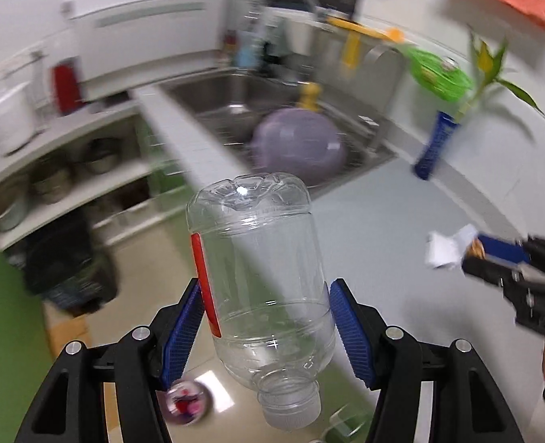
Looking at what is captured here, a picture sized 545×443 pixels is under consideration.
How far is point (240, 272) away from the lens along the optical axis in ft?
0.300

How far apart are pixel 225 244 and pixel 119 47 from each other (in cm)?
89.3

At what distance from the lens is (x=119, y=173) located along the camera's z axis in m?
1.010

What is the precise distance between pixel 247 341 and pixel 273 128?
48.1 cm

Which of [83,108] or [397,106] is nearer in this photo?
[397,106]

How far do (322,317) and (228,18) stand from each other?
1221 millimetres

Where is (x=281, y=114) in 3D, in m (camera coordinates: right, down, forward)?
(0.021, -0.238, 0.516)

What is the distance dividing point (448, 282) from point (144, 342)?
46.2 cm

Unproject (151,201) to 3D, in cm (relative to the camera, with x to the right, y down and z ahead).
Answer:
(-63.1, -10.7, 118.2)

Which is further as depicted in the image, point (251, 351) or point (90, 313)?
point (90, 313)

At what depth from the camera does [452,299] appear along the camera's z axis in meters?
0.329

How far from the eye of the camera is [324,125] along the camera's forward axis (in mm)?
500

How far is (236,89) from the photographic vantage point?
3.007 ft

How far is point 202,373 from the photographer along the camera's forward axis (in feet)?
2.918

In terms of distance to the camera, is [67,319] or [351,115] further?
[67,319]

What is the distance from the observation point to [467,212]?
19.29 inches

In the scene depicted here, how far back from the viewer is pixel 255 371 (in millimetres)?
92

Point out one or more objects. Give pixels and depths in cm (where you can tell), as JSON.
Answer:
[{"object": "steel sink", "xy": [234, 99], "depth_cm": 94.6}, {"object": "upturned purple bowl", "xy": [298, 147], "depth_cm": 48.4}, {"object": "small round container", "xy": [185, 404], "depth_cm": 75.7}, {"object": "clear plastic bottle", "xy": [262, 272]}, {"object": "blue vase", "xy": [433, 147], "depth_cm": 48.0}, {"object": "crumpled white tissue", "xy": [441, 250], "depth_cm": 36.9}]
